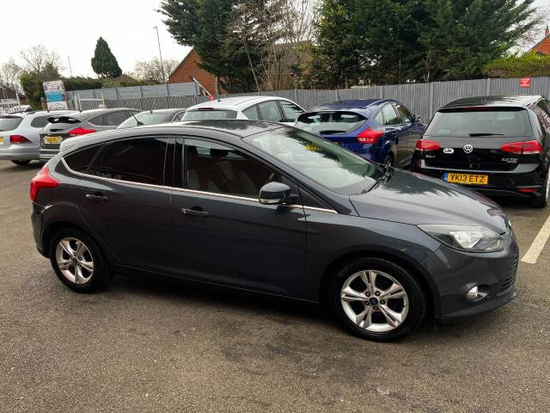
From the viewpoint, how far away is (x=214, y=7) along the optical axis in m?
25.1

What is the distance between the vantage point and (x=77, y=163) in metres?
4.09

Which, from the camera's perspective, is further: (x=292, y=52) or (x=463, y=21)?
(x=292, y=52)

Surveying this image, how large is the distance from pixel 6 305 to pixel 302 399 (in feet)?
9.71

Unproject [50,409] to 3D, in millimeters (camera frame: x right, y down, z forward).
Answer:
(-1315, 1184, 2619)

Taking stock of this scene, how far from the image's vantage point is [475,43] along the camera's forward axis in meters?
16.9

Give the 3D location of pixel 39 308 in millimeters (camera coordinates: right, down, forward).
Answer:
(-2071, 897, 3943)

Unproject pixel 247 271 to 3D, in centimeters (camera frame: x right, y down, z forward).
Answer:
(-20, 49, 338)

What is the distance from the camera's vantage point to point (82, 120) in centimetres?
1072

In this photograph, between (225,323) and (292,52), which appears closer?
(225,323)

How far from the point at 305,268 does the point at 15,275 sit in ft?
10.9

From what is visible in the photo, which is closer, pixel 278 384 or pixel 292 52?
pixel 278 384

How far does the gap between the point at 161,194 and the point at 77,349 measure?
129 cm

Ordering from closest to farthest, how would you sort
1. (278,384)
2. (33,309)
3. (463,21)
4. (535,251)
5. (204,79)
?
1. (278,384)
2. (33,309)
3. (535,251)
4. (463,21)
5. (204,79)

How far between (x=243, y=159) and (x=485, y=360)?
215 cm

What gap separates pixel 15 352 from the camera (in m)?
3.25

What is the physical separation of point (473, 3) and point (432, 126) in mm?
12846

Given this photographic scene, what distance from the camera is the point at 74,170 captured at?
13.4 ft

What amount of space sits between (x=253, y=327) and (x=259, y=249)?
630mm

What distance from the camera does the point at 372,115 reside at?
7.17 meters

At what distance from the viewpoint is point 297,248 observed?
3.17 meters

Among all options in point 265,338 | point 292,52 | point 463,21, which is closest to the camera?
point 265,338

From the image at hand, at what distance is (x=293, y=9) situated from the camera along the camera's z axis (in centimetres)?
2089
